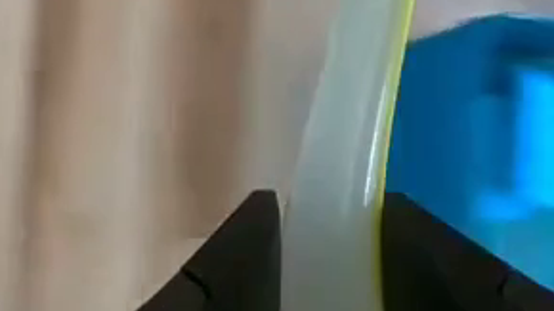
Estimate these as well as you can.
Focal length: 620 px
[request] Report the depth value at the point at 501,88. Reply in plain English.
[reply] I'd say 11.9 in.
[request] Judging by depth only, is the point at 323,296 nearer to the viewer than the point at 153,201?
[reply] yes
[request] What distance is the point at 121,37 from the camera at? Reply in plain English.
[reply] Its depth is about 8.8 in.
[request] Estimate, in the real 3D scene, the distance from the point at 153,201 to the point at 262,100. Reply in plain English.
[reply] That's roughly 2.4 in.
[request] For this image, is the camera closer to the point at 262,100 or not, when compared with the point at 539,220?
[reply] yes
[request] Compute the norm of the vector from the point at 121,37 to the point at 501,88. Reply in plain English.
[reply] That's roughly 7.3 in.
